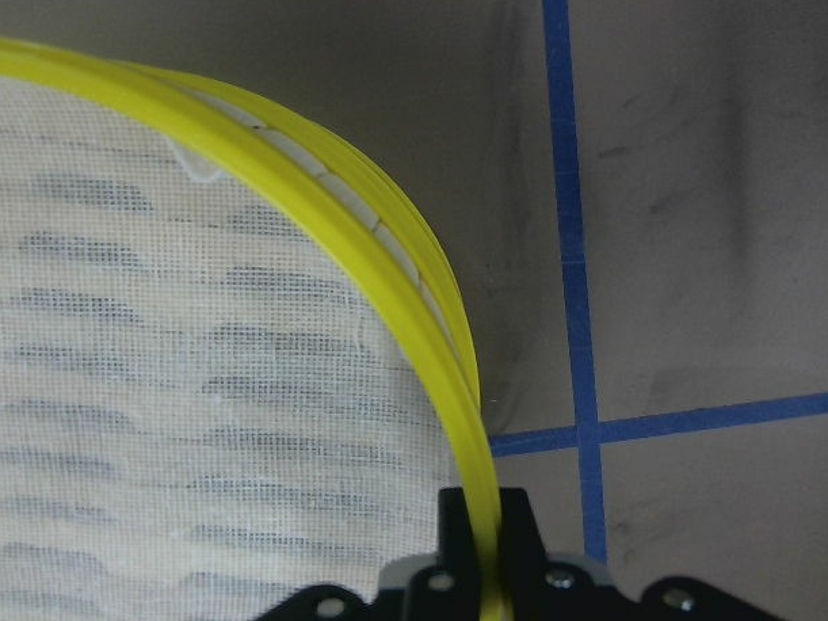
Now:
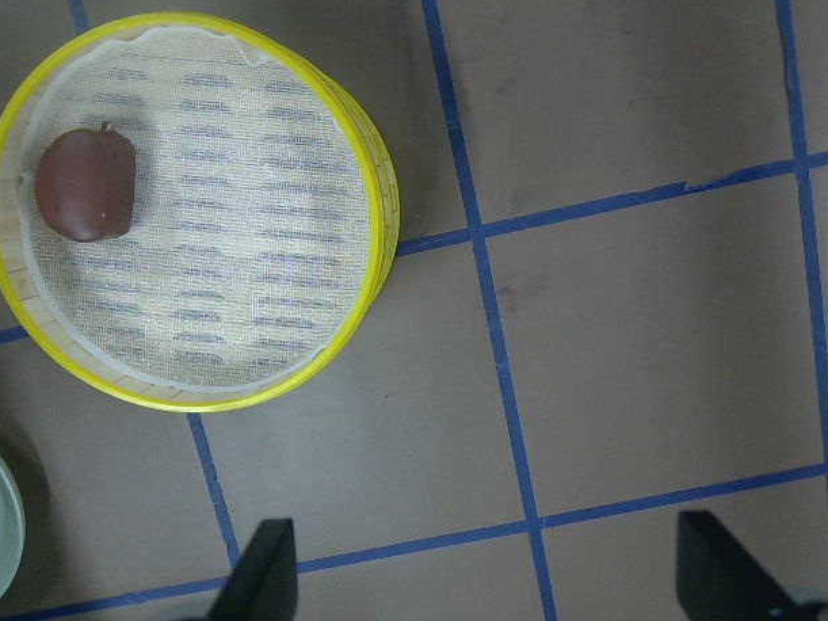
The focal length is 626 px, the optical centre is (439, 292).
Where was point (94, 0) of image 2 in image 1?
out of view
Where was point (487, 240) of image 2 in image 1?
[602, 448]
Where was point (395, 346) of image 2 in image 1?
hidden
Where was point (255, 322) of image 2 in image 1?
out of view
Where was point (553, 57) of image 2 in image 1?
[752, 164]
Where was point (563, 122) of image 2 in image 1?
[752, 271]
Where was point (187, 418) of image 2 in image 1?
out of view
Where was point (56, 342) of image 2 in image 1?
out of view
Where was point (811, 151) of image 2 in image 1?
out of view
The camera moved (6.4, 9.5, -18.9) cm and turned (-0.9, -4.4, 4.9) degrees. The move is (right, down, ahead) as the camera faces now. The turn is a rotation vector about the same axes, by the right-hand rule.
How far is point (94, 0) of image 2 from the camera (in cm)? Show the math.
In image 1: out of view, so can't triangulate
Estimated depth ≈ 43.3 cm
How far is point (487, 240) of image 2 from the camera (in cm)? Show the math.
In image 1: (602, 448)
Lens distortion: small
Without the rotation = (602, 448) rotated by (0.9, 4.4, -4.9) degrees = (666, 424)
Parallax in y = 424 − 240 = 184 px
Pixels from centre = 424 − 292 = 132 px
Depth = (focal length × move down − pixels from centre × move ahead) ÷ parallax = (626 × 9.5 − 132 × (-18.9)) ÷ 184 = (5947 − (-2494.8)) ÷ 184 = 8441.8 ÷ 184 = 45.9 cm
